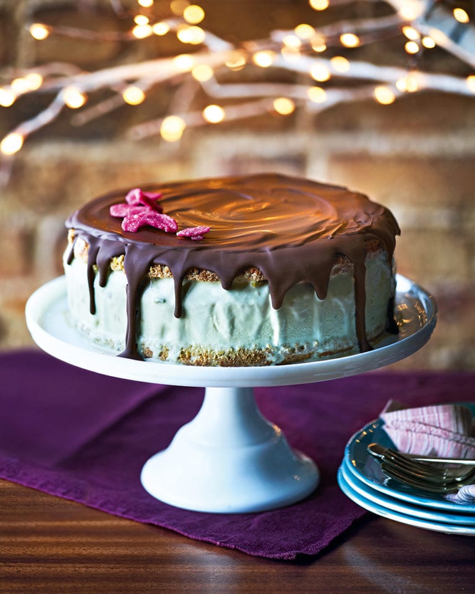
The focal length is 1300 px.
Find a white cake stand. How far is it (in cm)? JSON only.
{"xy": [230, 409], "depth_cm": 94.4}
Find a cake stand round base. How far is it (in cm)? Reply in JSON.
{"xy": [230, 460], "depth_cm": 93.2}
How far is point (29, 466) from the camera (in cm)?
95.3
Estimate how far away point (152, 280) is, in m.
0.865
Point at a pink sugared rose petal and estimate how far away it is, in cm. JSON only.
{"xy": [149, 221], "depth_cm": 90.1}
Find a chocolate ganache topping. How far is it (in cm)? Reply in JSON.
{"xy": [239, 238], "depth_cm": 87.8}
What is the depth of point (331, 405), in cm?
106.1
